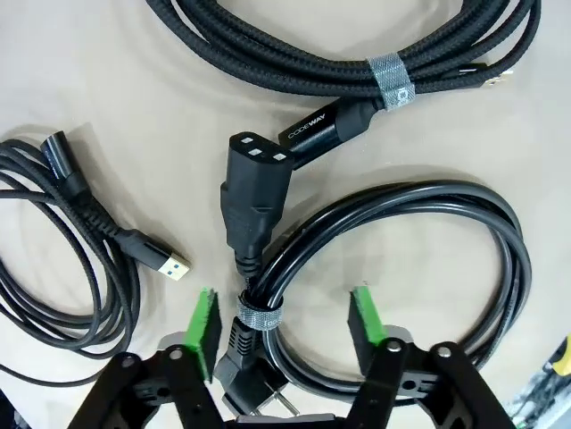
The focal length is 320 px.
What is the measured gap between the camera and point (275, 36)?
10.6cm

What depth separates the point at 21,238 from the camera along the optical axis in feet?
0.506

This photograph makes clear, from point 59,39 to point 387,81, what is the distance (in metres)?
0.140

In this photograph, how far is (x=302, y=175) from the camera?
13.1 cm

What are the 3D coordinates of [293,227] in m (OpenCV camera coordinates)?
(0.004, 0.003, 0.143)

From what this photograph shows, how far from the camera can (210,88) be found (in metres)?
0.116

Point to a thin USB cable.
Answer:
[53,268]

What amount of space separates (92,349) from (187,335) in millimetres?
145

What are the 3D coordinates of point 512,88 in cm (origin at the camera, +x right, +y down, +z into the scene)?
(9.9, -5.8, 10.7)

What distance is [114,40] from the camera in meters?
0.106

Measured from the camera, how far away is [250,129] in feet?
0.405

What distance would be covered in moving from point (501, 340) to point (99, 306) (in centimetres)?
25.1

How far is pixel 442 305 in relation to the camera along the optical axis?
162 mm

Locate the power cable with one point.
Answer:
(428, 206)

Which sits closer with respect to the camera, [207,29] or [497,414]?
[497,414]

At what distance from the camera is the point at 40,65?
4.28 inches

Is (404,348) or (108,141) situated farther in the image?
(108,141)

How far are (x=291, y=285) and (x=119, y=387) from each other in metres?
0.095

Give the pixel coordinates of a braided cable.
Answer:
(357, 63)
